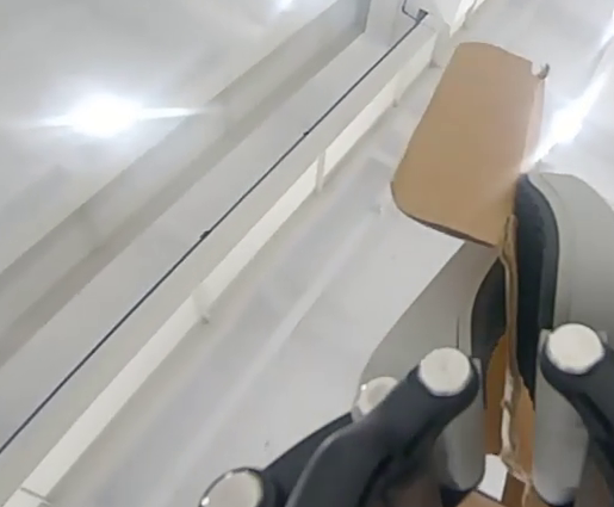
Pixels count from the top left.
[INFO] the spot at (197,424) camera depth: 442.3 centimetres.
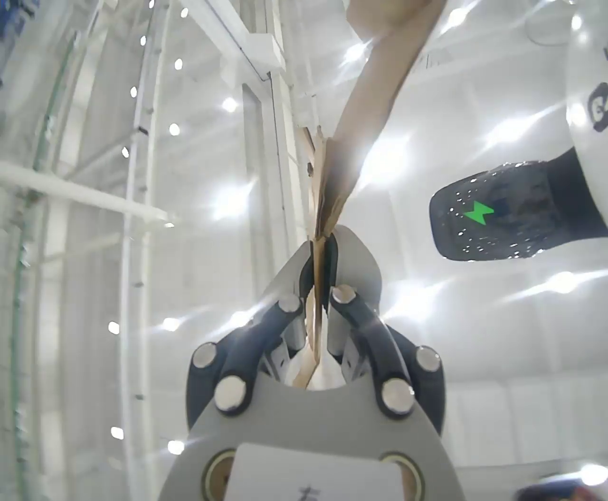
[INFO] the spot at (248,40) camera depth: 393.9 centimetres.
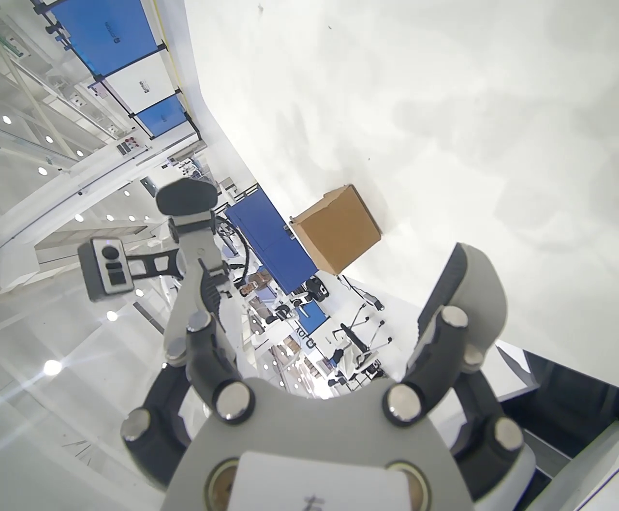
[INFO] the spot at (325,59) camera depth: 19.8 centimetres.
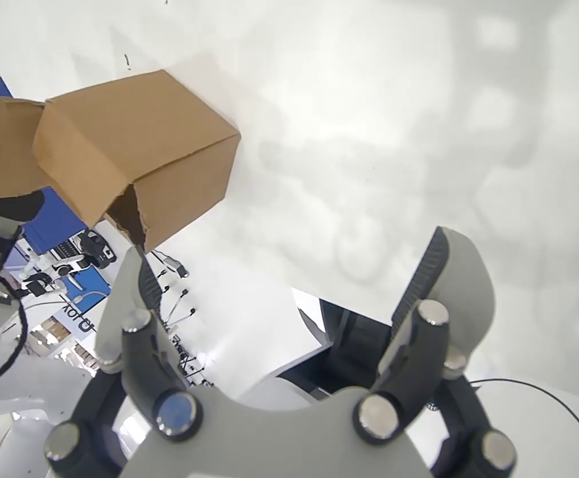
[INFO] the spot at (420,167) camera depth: 12.7 centimetres.
